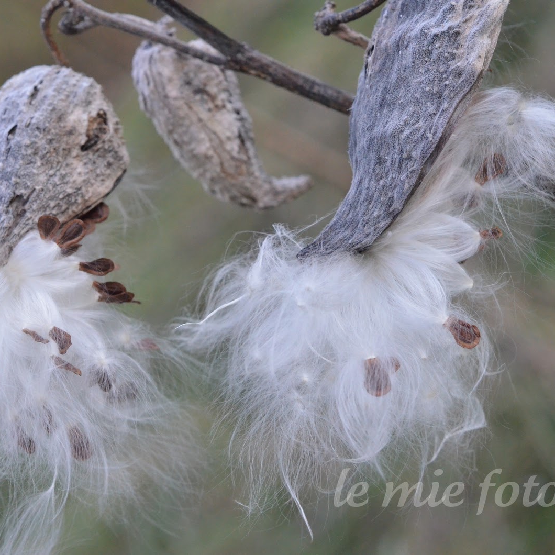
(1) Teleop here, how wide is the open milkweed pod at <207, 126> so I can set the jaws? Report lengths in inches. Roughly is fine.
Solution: My estimate is 1 in.
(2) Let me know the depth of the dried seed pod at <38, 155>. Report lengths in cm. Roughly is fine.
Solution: I'd estimate 18 cm.
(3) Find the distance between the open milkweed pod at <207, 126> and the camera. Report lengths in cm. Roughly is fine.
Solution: Roughly 22 cm from the viewpoint.
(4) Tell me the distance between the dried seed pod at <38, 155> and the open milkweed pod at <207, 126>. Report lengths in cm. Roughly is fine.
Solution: roughly 5 cm
